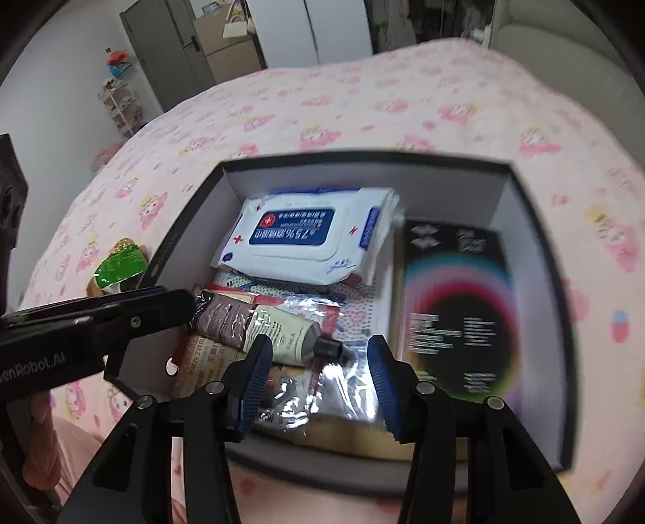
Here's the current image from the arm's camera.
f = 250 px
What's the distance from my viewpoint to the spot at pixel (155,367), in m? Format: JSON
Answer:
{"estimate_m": 0.170}
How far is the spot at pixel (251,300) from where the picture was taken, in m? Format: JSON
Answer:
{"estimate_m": 0.210}
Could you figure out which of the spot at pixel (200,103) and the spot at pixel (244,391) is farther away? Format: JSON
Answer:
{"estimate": "spot at pixel (200,103)"}
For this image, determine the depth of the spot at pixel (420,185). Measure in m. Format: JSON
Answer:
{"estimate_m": 0.204}
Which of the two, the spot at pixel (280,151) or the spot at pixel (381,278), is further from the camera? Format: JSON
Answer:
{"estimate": "spot at pixel (280,151)"}
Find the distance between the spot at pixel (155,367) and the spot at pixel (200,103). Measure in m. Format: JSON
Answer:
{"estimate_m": 1.141}
